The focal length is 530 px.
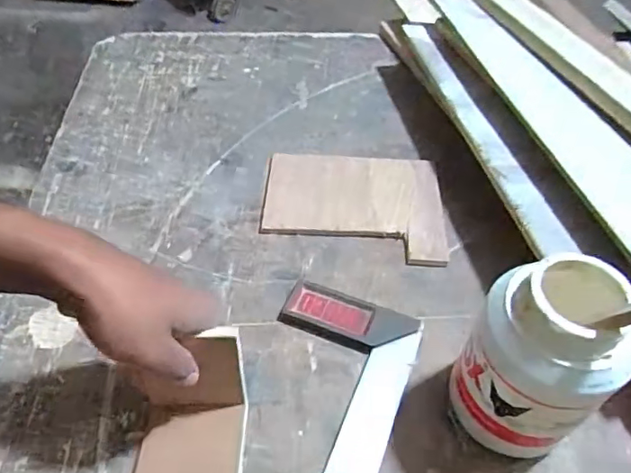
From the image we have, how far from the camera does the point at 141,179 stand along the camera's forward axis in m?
0.60

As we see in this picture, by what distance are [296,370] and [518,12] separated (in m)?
0.53

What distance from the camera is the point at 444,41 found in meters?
0.69

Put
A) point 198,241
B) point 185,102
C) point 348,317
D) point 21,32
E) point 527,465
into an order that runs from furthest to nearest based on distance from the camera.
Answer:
1. point 21,32
2. point 185,102
3. point 198,241
4. point 348,317
5. point 527,465

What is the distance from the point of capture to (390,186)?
22.74 inches

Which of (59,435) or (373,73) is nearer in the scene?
(59,435)

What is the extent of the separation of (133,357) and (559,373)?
257mm

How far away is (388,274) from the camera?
524 mm

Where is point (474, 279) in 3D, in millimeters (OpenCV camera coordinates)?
(155, 42, 514)

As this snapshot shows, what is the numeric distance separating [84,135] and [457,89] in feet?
1.46

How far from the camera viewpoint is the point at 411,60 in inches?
27.22

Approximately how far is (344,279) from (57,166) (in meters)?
0.36

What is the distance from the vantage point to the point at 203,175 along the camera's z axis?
607 millimetres

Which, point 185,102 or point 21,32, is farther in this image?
point 21,32

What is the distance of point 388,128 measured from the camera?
67.4 cm

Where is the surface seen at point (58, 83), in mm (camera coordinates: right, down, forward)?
(-1023, -611, 2124)

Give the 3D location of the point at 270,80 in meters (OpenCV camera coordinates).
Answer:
(-0.063, -0.217, 0.738)

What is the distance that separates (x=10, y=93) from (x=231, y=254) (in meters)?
1.97

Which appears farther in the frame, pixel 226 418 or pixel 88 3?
pixel 88 3

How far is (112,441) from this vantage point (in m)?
0.41

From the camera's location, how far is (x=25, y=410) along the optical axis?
429 millimetres

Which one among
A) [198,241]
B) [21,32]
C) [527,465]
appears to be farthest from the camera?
[21,32]

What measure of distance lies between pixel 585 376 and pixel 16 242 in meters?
0.34
